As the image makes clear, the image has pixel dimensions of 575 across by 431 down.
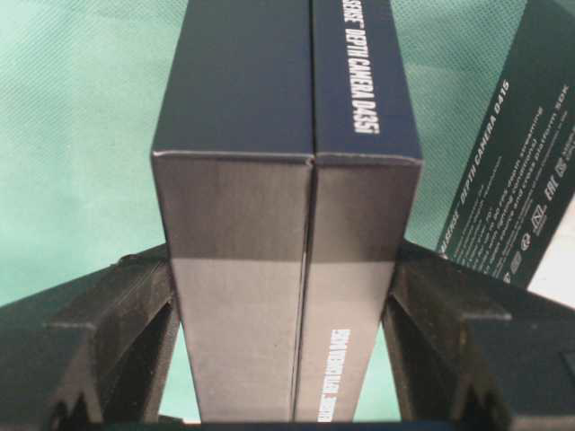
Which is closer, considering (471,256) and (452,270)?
(452,270)

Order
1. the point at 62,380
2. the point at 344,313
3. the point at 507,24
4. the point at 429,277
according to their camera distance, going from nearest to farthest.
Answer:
the point at 62,380
the point at 429,277
the point at 344,313
the point at 507,24

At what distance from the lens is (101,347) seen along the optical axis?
97 mm

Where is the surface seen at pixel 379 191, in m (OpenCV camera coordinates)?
(0.018, -0.006, 0.110)

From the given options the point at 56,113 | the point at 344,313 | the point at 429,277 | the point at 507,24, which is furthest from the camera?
the point at 56,113

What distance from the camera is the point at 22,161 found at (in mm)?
258

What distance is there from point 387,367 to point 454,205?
4.09 inches

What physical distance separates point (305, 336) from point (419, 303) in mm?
33

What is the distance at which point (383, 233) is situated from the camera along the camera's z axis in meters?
0.118

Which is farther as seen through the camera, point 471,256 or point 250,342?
point 471,256

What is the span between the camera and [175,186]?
0.109 m

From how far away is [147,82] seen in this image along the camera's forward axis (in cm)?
23.2

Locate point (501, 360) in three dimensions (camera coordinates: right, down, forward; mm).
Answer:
(31, 19, 82)

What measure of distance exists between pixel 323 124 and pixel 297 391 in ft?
0.257

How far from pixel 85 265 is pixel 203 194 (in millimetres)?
196

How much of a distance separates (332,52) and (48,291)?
75 mm

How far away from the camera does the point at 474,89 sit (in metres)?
0.220

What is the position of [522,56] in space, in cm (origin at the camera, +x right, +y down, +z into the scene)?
(8.0, -5.7, 19.6)

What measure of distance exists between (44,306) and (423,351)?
7.6 cm

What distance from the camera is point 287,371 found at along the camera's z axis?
150mm

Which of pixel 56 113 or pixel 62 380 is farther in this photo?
pixel 56 113

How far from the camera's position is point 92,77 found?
23.4 cm

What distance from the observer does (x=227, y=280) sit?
12.8 centimetres
